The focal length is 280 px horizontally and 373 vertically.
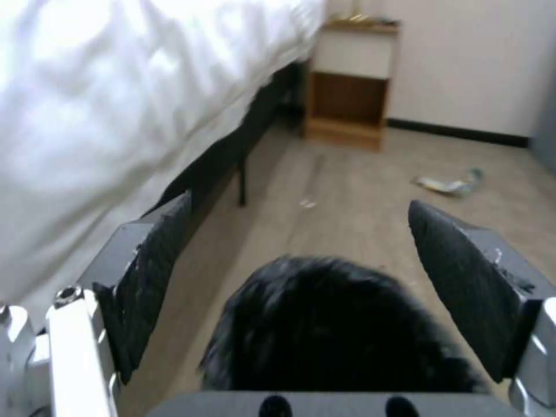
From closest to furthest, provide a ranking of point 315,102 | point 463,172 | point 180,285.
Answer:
point 180,285 → point 463,172 → point 315,102

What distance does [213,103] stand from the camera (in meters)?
0.48

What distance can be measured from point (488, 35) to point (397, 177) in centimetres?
85.7

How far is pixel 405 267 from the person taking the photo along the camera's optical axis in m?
0.83

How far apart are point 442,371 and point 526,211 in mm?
1140

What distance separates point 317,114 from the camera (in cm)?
161.0

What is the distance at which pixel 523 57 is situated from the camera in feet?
4.87

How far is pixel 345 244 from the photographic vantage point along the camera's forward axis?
899 millimetres

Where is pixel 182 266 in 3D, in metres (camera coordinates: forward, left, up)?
(0.788, 0.260, -0.121)

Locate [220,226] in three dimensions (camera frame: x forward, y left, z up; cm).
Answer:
(92.6, 18.3, -4.6)

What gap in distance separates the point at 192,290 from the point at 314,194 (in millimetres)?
561

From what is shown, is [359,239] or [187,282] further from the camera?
[359,239]

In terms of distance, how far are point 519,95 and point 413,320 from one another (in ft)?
5.77

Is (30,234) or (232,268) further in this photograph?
(232,268)

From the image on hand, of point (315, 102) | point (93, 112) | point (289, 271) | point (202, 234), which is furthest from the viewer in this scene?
point (315, 102)

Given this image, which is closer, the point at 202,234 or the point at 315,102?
the point at 202,234

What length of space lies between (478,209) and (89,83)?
1271mm

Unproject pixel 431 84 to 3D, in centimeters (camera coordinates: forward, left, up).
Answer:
(163.4, -89.0, 53.4)

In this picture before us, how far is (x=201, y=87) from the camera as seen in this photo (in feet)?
1.45

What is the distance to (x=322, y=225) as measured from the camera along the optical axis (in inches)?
38.05

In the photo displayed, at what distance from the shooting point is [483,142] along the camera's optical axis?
165.8 cm

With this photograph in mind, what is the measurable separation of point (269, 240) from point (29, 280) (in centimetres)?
67.6

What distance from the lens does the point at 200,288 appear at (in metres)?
0.73
